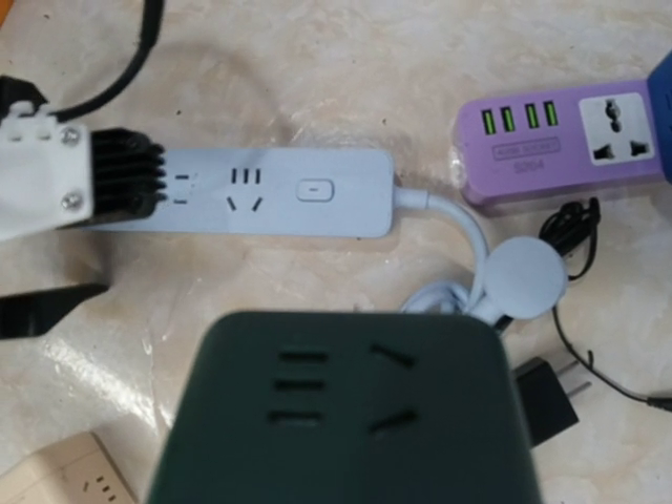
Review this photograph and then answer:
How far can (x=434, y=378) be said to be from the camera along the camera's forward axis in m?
0.080

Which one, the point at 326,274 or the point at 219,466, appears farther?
the point at 326,274

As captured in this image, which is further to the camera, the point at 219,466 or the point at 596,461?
the point at 596,461

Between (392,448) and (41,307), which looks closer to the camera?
(392,448)

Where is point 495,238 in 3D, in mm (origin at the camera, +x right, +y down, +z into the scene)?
(86, -7, 275)

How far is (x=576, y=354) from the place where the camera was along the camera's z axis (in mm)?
263

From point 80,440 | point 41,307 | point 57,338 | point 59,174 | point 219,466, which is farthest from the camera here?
point 57,338

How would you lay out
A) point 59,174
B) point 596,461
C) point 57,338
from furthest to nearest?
point 57,338 → point 596,461 → point 59,174

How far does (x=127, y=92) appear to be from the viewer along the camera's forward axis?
31.3 cm

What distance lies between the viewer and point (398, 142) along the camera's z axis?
0.286m

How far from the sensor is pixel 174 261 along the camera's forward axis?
30.0 cm

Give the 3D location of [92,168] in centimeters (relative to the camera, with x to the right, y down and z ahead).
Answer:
(-8.6, -3.0, 18.3)

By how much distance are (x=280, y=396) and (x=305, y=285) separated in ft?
0.688

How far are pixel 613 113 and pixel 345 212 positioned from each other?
0.463 feet

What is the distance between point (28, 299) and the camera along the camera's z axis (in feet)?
0.746

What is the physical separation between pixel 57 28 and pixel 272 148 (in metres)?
0.195

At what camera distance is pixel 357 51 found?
0.960 feet

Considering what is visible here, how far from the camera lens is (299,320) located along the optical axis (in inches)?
3.71

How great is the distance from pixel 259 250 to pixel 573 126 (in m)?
0.175

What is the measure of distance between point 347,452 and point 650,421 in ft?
0.853

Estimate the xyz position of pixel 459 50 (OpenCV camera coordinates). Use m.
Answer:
(0.072, -0.112, 0.284)

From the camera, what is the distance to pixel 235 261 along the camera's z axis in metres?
0.294
